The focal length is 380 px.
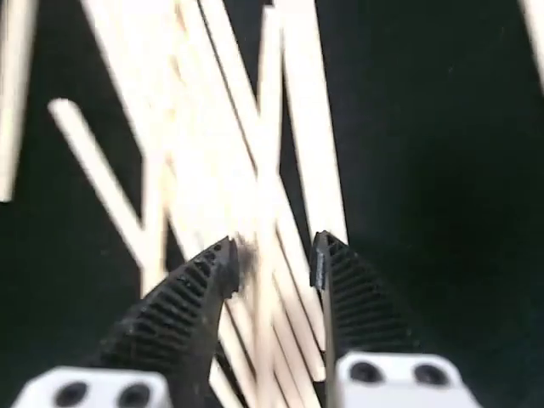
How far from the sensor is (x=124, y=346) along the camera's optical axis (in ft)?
0.282

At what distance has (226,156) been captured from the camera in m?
0.121

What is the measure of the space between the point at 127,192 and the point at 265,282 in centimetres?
5.5

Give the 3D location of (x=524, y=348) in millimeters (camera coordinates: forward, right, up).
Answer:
(152, 101, -59)

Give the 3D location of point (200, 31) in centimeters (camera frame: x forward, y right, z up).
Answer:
(11.1, -1.9, 4.8)

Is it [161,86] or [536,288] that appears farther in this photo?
[536,288]

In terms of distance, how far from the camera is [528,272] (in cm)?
14.2

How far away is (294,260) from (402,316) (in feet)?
0.152

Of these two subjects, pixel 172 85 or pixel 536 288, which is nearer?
pixel 172 85

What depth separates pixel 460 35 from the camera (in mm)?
117

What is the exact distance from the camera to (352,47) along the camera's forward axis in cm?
11.5

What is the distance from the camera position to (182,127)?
0.387 feet

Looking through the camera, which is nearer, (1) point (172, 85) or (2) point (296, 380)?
(1) point (172, 85)

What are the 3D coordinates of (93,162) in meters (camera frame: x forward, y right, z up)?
(0.119, -0.053, 0.011)

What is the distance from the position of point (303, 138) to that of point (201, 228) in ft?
0.144

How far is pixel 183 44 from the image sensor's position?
112mm

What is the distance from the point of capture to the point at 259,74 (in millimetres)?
115

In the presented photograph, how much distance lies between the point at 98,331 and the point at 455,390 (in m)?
0.114

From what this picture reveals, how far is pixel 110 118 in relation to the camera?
0.379 feet

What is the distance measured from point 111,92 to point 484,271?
0.140 metres

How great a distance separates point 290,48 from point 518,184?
3.54 inches
